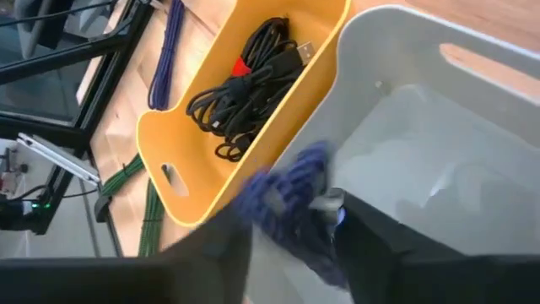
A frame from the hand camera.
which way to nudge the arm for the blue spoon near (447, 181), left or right Blue spoon not found.
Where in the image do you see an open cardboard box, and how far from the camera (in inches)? Not in frame.
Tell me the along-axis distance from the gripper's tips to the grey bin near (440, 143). 2.6 in.
